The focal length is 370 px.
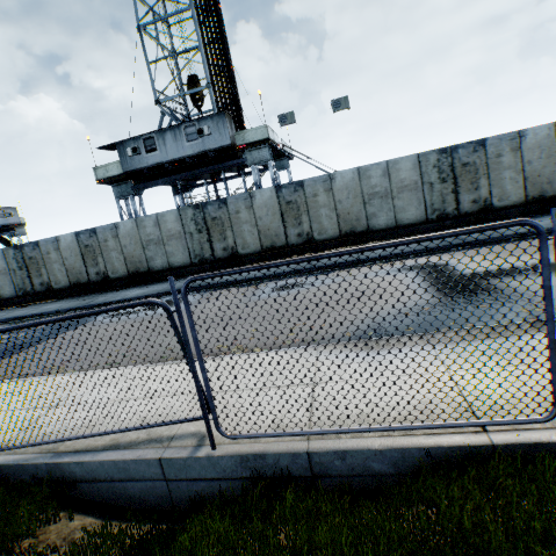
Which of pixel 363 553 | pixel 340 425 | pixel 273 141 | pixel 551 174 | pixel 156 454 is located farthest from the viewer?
pixel 273 141

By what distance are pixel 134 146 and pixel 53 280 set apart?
8804 millimetres

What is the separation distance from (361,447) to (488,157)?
1515cm

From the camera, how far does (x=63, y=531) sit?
4054mm

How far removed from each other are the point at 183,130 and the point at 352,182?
10275mm

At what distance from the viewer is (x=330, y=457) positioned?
4267 mm

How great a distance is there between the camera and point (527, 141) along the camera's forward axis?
15234mm

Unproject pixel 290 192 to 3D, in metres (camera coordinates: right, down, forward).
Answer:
(0.53, -3.96, 16.89)

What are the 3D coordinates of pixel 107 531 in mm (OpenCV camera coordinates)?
(-1805, 2652, 3856)

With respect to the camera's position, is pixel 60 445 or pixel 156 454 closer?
pixel 156 454

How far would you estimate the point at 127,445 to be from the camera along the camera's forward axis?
5.01 meters

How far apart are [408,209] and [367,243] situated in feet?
7.16

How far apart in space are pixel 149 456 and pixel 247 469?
130 centimetres

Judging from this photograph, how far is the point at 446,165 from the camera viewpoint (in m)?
15.8

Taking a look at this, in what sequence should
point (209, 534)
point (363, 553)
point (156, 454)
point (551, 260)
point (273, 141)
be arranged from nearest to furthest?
point (363, 553) → point (209, 534) → point (156, 454) → point (551, 260) → point (273, 141)

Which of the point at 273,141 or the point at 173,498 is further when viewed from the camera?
the point at 273,141

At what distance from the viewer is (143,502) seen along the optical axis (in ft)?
15.8

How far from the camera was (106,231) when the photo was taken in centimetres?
1862

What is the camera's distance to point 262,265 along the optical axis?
12.9 ft

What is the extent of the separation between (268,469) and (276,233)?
45.0 ft

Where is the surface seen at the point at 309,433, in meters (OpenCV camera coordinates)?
(0.34, 1.76, 4.33)

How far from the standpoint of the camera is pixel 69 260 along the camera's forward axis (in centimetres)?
1932

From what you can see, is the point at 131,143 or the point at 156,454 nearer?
the point at 156,454
